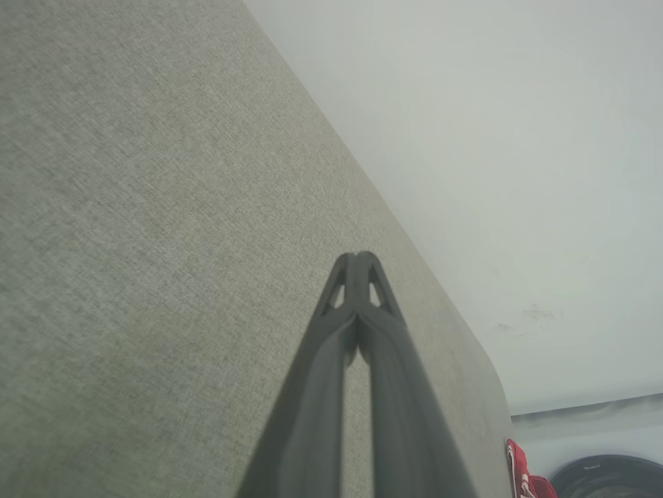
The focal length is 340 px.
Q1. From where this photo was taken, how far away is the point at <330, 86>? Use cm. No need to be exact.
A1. 57 cm

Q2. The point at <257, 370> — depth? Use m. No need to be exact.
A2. 0.20 m

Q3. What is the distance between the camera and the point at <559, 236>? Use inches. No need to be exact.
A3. 26 in

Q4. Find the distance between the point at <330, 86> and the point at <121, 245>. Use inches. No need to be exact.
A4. 20 in

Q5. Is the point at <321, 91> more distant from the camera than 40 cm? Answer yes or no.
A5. yes

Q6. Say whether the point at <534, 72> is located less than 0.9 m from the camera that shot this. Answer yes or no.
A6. yes

